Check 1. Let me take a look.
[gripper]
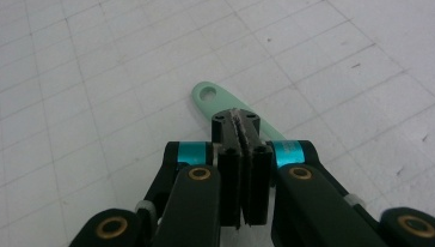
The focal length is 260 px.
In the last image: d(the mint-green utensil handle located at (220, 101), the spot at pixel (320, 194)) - 7.4 centimeters
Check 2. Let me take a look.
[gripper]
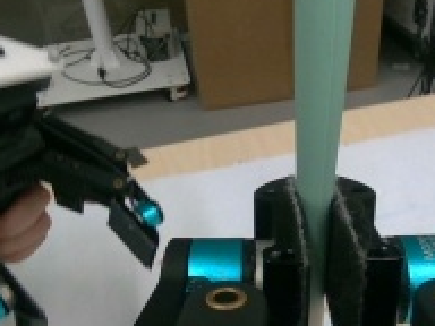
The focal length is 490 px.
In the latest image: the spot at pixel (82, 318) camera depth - 40.4 centimeters
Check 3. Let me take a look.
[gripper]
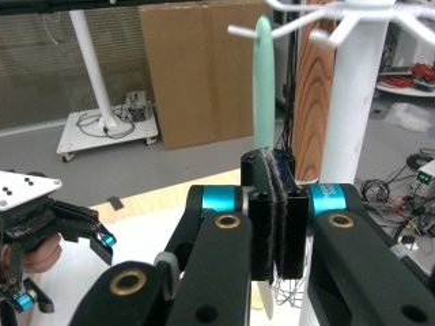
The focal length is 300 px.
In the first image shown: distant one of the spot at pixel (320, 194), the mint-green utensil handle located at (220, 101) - The mint-green utensil handle located at (220, 101)
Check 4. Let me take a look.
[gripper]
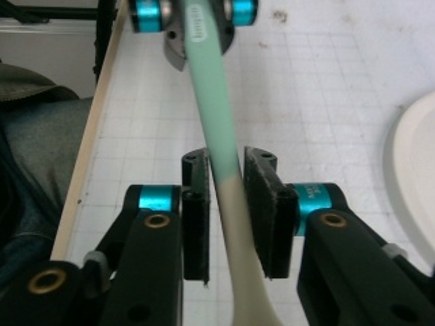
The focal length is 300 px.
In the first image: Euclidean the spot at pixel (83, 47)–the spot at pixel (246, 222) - 13.8 centimeters
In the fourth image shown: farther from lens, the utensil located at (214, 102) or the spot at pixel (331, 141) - The spot at pixel (331, 141)
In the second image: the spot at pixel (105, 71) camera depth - 217.5 centimeters
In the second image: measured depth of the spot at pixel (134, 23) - 238.7 centimeters
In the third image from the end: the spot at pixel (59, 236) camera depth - 49.4 centimeters
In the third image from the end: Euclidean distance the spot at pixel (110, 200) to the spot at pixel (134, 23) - 222.6 centimeters
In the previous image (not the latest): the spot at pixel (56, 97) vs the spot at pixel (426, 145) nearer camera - The spot at pixel (426, 145)
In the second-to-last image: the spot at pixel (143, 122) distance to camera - 224.8 centimeters
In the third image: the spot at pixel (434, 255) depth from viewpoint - 122.3 centimeters
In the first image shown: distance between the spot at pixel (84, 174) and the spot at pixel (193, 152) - 6.7 centimeters
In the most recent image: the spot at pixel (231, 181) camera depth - 10.0 centimeters
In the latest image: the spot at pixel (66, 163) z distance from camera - 32.1 centimeters
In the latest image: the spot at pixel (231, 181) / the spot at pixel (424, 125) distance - 21.5 centimeters
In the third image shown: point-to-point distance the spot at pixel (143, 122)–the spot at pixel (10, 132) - 112.2 centimeters
